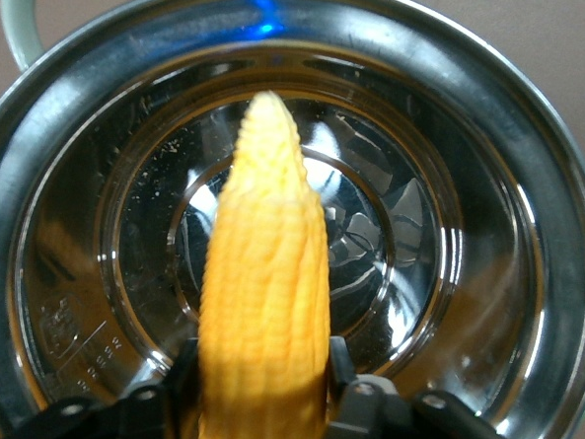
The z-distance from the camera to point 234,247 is 14.1 centimeters.
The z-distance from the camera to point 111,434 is 10.3 centimeters.
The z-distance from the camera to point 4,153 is 12.6 centimeters.
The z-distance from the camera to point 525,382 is 16.5 centimeters.
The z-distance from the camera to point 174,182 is 20.8 centimeters.
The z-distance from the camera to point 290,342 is 13.8 centimeters.
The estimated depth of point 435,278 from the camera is 21.8 centimeters.
